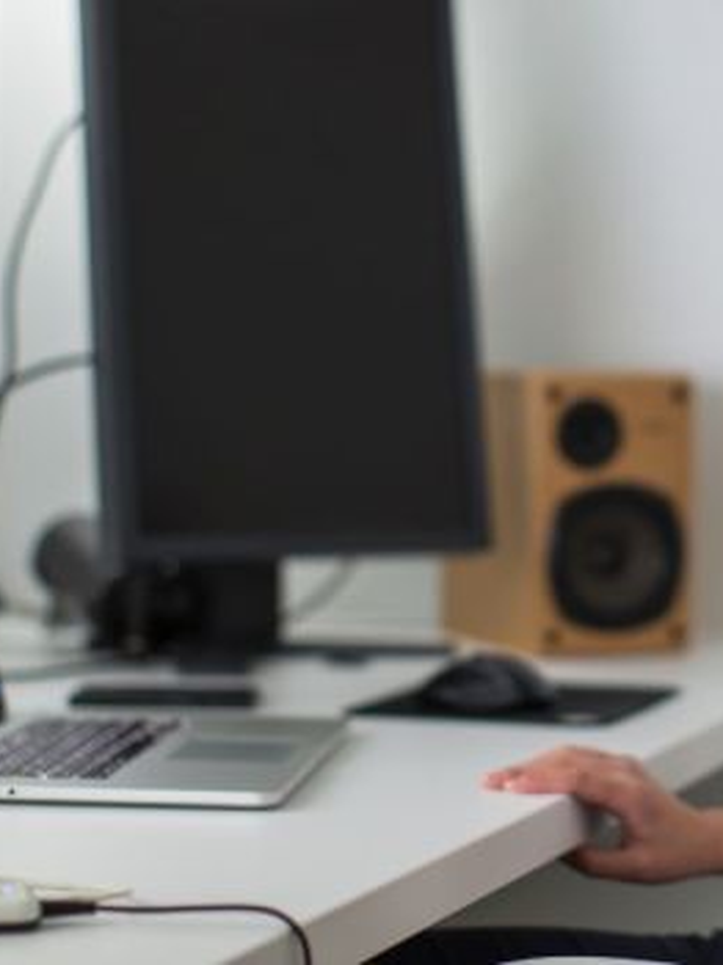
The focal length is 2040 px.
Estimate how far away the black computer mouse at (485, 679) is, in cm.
175.1
